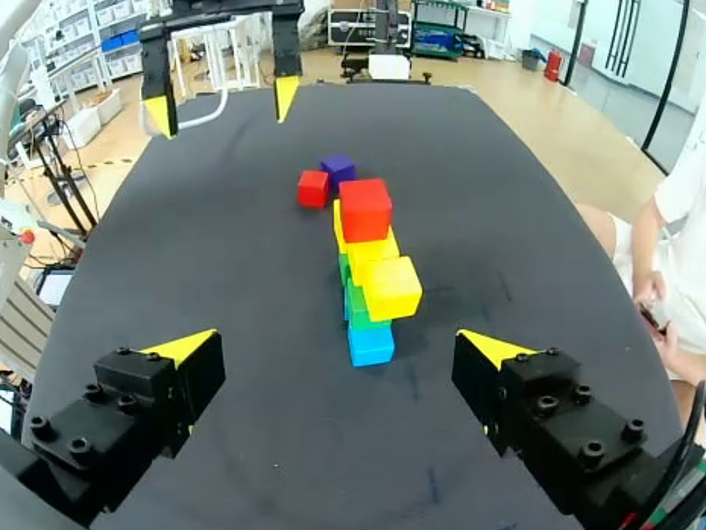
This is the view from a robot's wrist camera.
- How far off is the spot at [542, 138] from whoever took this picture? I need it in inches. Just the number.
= 82.1
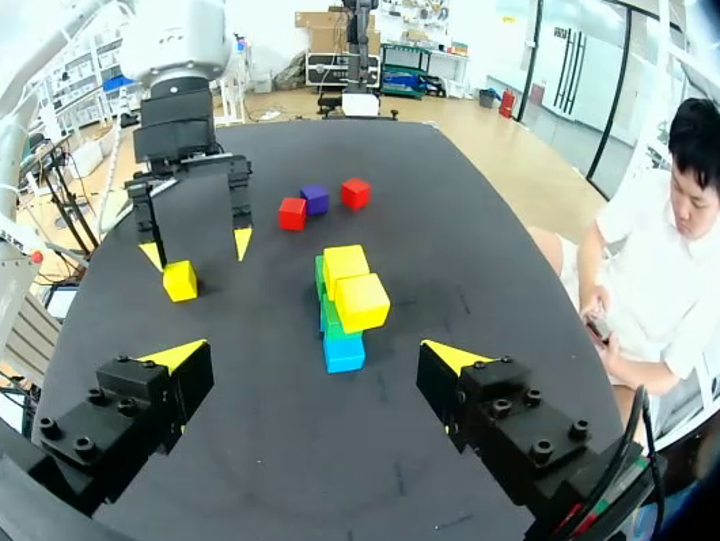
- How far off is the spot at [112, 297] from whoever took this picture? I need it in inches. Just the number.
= 10.1
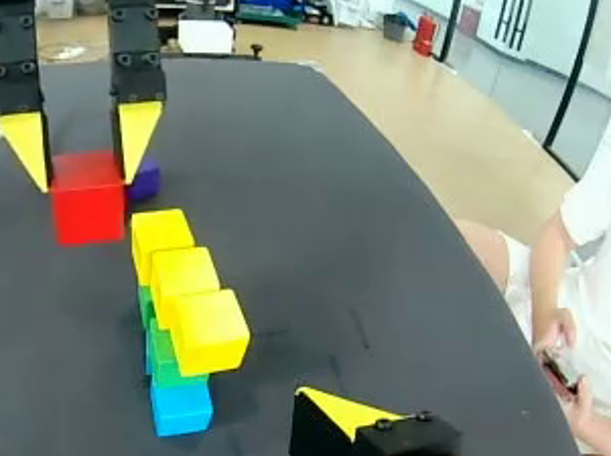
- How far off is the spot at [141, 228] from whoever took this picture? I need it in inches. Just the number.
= 8.9
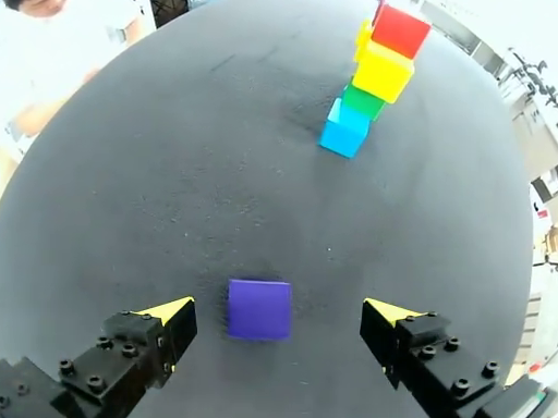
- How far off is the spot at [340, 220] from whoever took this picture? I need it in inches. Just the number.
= 6.2
